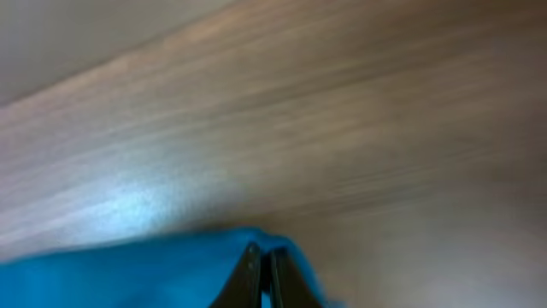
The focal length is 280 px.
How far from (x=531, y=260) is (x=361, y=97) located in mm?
190

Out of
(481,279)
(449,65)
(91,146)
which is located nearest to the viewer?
(481,279)

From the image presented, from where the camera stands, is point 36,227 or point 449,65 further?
point 36,227

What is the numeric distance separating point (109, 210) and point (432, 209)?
0.332 m

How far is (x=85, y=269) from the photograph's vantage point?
0.307 m

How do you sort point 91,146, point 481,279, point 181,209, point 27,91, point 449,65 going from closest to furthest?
1. point 481,279
2. point 449,65
3. point 181,209
4. point 91,146
5. point 27,91

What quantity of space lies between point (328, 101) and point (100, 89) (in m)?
0.270

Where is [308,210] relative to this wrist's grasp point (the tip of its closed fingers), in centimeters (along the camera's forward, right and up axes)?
(16.9, 3.5, -1.9)

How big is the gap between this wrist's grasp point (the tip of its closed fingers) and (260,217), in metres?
0.180

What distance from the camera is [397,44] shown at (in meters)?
0.261

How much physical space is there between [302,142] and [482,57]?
0.176 meters

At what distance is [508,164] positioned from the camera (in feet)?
0.759

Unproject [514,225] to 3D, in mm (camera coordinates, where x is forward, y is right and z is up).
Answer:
(226, 201, -59)

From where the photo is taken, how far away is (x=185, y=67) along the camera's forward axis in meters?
0.308

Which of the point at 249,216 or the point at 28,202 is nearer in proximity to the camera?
the point at 249,216

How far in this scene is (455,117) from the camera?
24.4 centimetres

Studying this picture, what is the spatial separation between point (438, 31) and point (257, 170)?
0.701ft

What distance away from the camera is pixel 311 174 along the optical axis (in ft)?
0.873

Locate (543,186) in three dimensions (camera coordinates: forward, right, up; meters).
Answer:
(0.224, 0.222, -0.027)

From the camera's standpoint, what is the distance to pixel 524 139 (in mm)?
230

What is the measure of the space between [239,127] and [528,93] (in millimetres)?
258

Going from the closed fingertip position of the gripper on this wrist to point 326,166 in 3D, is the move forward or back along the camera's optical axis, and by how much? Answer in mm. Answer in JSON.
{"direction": "forward", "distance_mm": 169}

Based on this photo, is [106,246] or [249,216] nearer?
[249,216]

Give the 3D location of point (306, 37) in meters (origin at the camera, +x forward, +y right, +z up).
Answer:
(0.281, 0.036, 0.118)

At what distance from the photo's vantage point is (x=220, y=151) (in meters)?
0.289

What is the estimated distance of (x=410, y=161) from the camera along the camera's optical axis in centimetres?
24.8

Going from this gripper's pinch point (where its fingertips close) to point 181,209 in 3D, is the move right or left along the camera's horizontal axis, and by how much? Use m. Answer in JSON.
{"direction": "left", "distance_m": 0.094}
